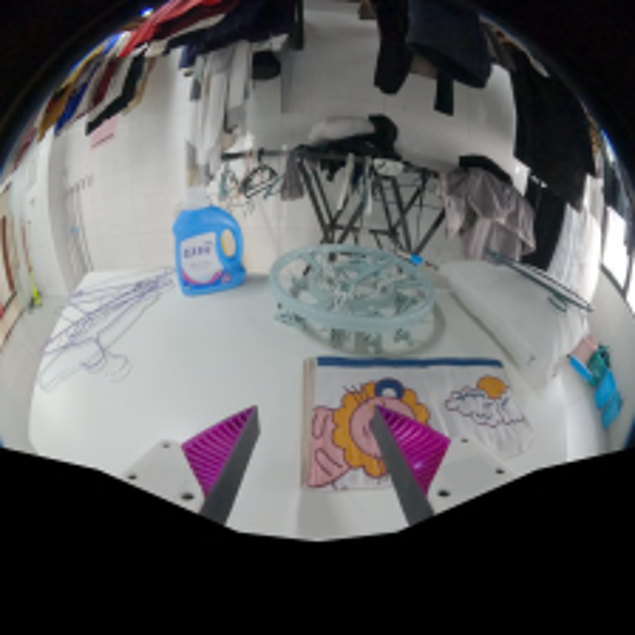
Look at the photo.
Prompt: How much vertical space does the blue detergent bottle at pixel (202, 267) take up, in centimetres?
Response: Its top is 20.2 cm up.

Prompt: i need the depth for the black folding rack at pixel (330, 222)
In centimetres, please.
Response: 144.5 cm, roughly.

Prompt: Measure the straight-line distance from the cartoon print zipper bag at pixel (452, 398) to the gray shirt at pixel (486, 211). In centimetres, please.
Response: ~90.3 cm

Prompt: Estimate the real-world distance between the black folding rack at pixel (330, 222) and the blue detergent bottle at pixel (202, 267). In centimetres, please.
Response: 112.8 cm

